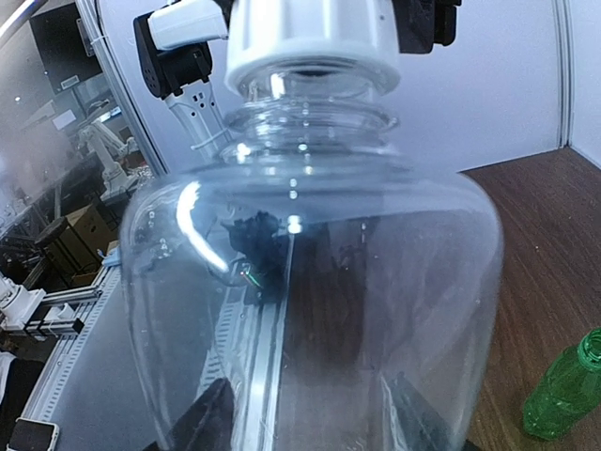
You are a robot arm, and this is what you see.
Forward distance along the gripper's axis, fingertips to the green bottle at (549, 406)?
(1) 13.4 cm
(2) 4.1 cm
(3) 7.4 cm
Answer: 2
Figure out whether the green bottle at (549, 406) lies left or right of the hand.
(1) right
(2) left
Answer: 1
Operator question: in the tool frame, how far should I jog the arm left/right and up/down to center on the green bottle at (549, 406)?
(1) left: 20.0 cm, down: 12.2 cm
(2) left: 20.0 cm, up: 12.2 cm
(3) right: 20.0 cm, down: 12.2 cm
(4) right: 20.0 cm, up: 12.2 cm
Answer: 3
